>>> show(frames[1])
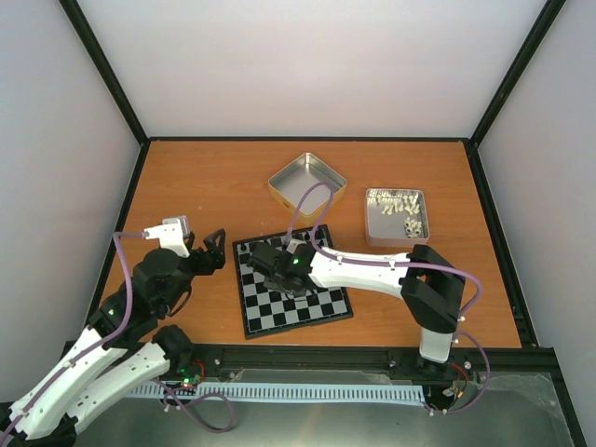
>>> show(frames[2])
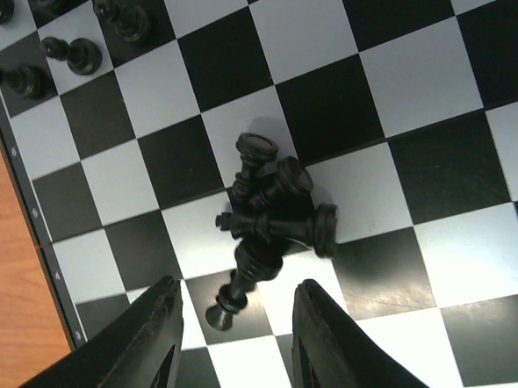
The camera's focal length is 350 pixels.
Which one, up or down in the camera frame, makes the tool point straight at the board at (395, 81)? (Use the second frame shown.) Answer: Up.
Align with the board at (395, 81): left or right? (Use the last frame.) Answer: Right.
